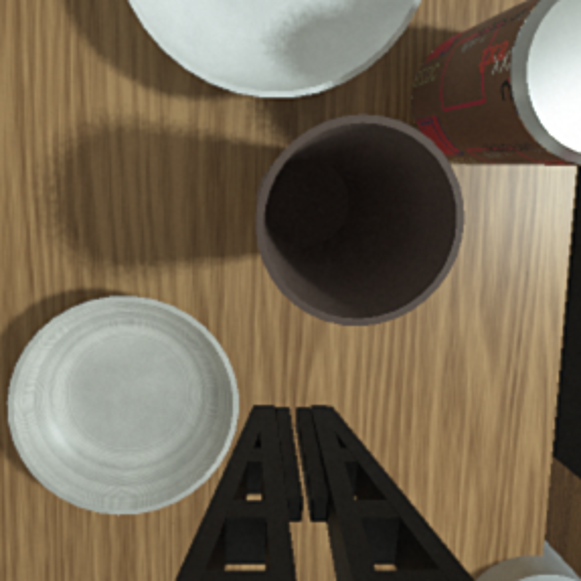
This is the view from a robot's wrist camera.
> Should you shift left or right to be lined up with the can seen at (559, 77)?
right
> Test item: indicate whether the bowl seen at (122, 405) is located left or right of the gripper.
left
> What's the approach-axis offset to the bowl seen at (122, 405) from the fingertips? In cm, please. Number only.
19.9
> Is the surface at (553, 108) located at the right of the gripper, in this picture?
Yes
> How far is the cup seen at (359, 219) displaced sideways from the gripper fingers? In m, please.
0.058 to the right
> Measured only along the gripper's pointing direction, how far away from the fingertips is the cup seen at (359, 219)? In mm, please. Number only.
211
